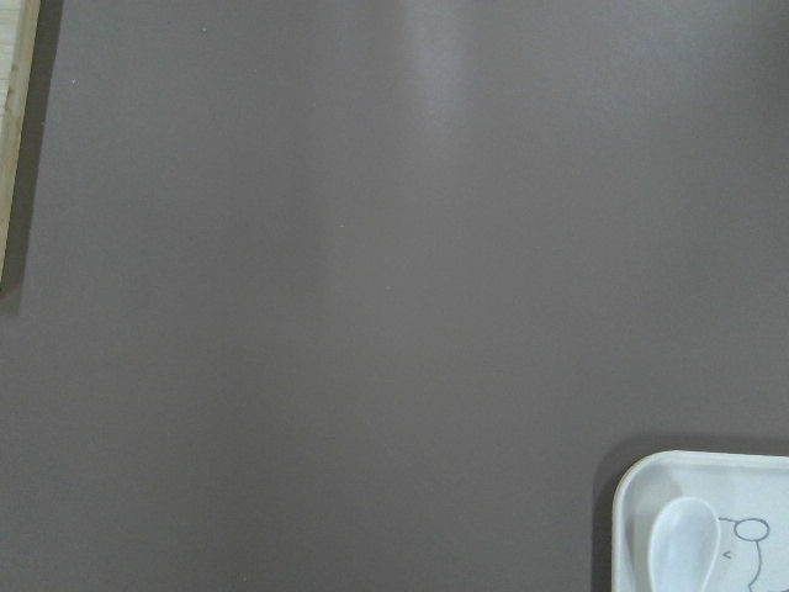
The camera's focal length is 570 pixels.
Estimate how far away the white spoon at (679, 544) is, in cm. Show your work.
True size ~ 3.5 cm
Opposite edges: (649, 544), (718, 544)
Apparent size = 718 - 649 = 69 px
Distance from the camera = focal length * true size / apparent size = 570 * 3.5 / 69 = 28.9 cm
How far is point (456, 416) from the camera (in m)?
0.32
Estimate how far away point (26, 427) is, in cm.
32.6
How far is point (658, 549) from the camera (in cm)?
30.1
